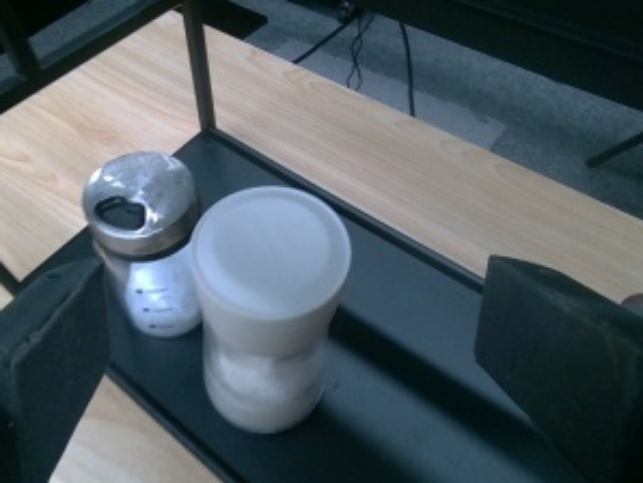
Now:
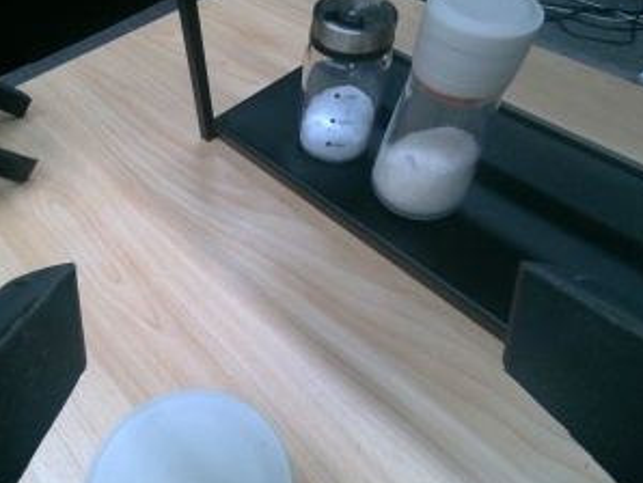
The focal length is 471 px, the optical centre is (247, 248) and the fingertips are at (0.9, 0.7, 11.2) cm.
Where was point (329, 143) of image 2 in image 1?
[153, 325]
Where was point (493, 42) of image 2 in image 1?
[284, 321]
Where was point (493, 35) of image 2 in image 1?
[286, 316]
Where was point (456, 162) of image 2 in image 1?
[289, 391]
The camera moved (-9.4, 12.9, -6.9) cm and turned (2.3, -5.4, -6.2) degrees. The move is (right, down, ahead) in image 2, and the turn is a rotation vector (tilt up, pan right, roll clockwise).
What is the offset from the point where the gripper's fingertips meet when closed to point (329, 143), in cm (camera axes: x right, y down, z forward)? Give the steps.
In image 1: (153, 325)
Lens distortion: small
Without the rotation = (153, 325) rotated by (-2.3, 5.4, 6.2) degrees = (189, 335)
Parallax in y = 335 - 143 = 192 px
Pixels from centre = 335 - 248 = 87 px
Depth = (focal length * move down - pixels from centre * move ahead) / parallax = (471 * 12.9 - 87 * (-6.9)) / 192 = (6075.9 - (-600.3)) / 192 = 6676.2 / 192 = 34.8 cm
Right of the camera = (x - centre x) * depth / focal length = (329 - 247) * 34.8 / 471 = 6.1 cm
Down from the camera = (y - centre y) * depth / focal length = (143 - 248) * 34.8 / 471 = -7.8 cm
From the fingertips = (right, down, depth) - fingertips = (6.1, -7.8, 34.8) - (0.9, 0.7, 11.2) = (5.2, -8.5, 23.6) cm
Between the fingers? no
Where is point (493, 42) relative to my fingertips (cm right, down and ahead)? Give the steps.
In image 1: (284, 321)
Lens distortion: small
Without the rotation = (284, 321) rotated by (-2.3, 5.4, 6.2) degrees = (320, 347)
Parallax in y = 347 - 42 = 305 px
Pixels from centre = 347 - 248 = 99 px
Depth = (focal length * move down - pixels from centre * move ahead) / parallax = (471 * 12.9 - 99 * (-6.9)) / 305 = (6075.9 - (-683.1)) / 305 = 6759 / 305 = 22.2 cm
Right of the camera ≈ 11.7 cm
Down from the camera ≈ -9.9 cm
From the fingertips = (right, down, depth) - fingertips = (11.7, -9.9, 22.2) - (0.9, 0.7, 11.2) = (10.8, -10.6, 11.0) cm
Between the fingers? no
